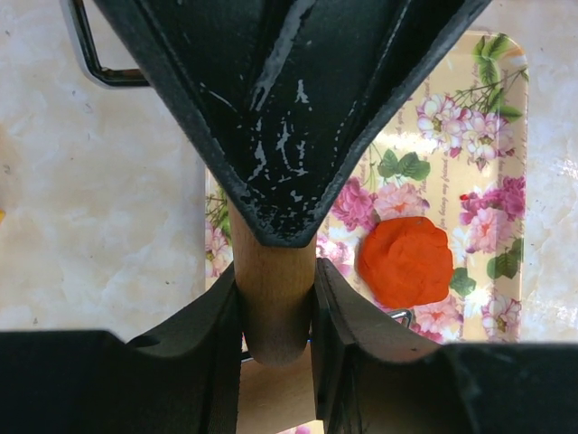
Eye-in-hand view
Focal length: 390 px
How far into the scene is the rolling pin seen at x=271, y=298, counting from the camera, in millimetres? It's roughly 109 mm from the lens.
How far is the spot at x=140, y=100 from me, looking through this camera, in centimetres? Approximately 25.4 cm.
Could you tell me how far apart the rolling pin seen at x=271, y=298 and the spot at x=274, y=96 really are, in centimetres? 6.3 cm
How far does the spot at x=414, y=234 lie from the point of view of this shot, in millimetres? I'd estimate 256 mm.
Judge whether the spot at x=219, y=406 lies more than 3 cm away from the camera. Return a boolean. True
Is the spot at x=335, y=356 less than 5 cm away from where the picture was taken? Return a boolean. False
